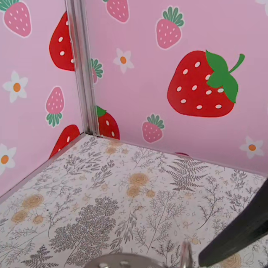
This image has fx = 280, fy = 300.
(1) How far into the scene is the spot at (144, 27), counting from the camera? Report lengths in cm.
Solution: 69.0 cm
(2) Given the spot at (250, 77) and the spot at (73, 131), return the one farther from the camera.
Solution: The spot at (73, 131)
(3) Which one is farther, camera-wise: the spot at (229, 206) or the spot at (172, 104)?
Solution: The spot at (172, 104)
(4) How far is the spot at (233, 174) from where the picture was taken? Report lengths in cm.
Solution: 64.9 cm
